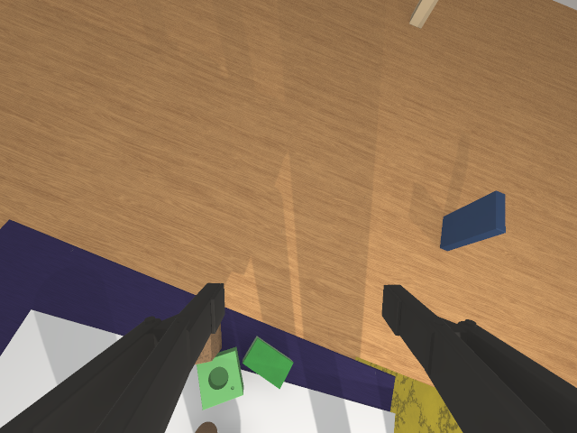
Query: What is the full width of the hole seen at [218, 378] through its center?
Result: Around 3cm
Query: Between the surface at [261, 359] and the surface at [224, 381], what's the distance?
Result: Around 7cm
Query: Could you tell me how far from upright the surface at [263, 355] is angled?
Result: Around 90 deg
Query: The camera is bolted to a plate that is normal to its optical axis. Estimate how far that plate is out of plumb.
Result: Around 66 deg
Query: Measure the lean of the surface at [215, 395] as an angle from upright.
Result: Around 90 deg
